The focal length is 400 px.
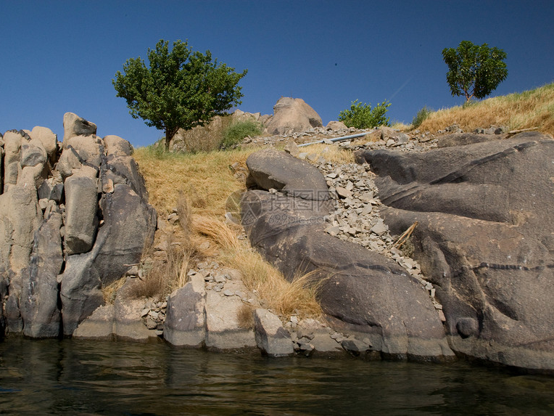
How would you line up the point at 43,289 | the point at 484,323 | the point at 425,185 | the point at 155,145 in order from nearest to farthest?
the point at 484,323 → the point at 43,289 → the point at 425,185 → the point at 155,145

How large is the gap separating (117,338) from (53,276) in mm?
1520

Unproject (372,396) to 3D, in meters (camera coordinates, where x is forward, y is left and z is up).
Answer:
(4.04, -0.98, -1.93)

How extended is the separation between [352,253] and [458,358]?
6.99 feet

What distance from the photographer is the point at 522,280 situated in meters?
5.37

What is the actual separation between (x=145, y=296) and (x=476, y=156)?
631 cm

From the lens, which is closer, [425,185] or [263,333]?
[263,333]

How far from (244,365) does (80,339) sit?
9.69 ft

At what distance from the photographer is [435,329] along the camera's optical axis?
5600 mm

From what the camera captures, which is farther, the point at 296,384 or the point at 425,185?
the point at 425,185

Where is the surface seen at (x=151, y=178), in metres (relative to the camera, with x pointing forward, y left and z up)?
(9.39, 2.98, 0.69)

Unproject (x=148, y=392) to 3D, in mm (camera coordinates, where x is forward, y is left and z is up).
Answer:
(4042, 1311, -1877)

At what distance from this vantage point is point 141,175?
30.0 feet

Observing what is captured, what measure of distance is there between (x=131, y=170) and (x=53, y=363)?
4.35 m

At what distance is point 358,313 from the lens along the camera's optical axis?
586 centimetres

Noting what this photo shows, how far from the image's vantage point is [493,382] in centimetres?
452

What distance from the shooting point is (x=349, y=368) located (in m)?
5.05

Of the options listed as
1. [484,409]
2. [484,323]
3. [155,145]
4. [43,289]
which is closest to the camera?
[484,409]

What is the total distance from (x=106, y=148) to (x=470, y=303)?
7782 mm

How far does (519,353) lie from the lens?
4.92 m

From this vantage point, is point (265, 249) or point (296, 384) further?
point (265, 249)

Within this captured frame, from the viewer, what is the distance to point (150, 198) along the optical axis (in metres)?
8.95

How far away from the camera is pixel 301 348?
5.64 metres
